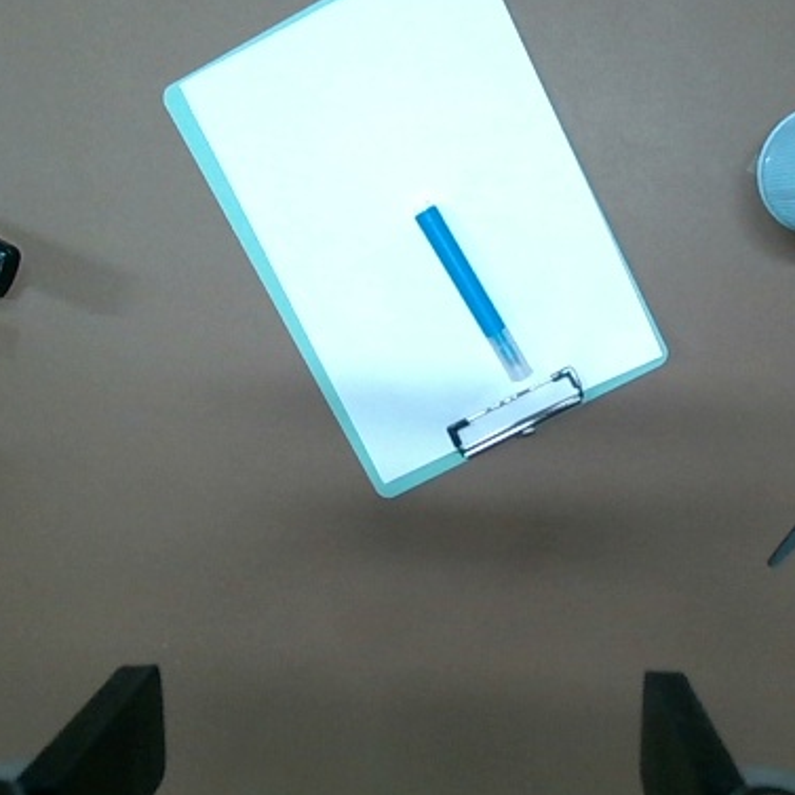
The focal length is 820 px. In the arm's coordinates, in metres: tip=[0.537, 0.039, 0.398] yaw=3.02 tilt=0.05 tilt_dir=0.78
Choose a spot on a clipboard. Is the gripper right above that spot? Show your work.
Clipboard: at (397, 102)
Going straight down, the gripper lands at: (459, 394)
Gap right in the image: about -0.037 m
Gap up in the image: about 0.192 m
Image right, in the arm's axes = (cos(yaw), sin(yaw)) = (cos(3.02), sin(3.02)) = (-0.993, 0.121)
Image up, in the arm's axes = (-sin(yaw), cos(yaw)) = (-0.121, -0.993)
Move = gap right * image right + gap up * image up = -0.037 * (-0.993, 0.121) + 0.192 * (-0.121, -0.993) = (0.014, -0.195) m
New position = tip + move = (0.537, 0.039) + (0.014, -0.195) = (0.551, -0.156) m
Length of the move = sqrt(0.014^2 + (-0.195)^2) = 0.196 m
Lined up (within 0.02 m)? 0.196 >= 0.02, so no
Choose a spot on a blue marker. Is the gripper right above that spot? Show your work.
Blue marker: at (443, 243)
Going straight down, the gripper lands at: (459, 394)
Gap right in the image: about -0.008 m
Gap up in the image: about 0.102 m
Image right, in the arm's axes = (cos(yaw), sin(yaw)) = (cos(3.02), sin(3.02)) = (-0.993, 0.121)
Image up, in the arm's axes = (-sin(yaw), cos(yaw)) = (-0.121, -0.993)
Move = gap right * image right + gap up * image up = -0.008 * (-0.993, 0.121) + 0.102 * (-0.121, -0.993) = (-0.004, -0.102) m
New position = tip + move = (0.537, 0.039) + (-0.004, -0.102) = (0.533, -0.063) m
Length of the move = sqrt((-0.004)^2 + (-0.102)^2) = 0.102 m
Lined up (within 0.02 m)? 0.102 >= 0.02, so no
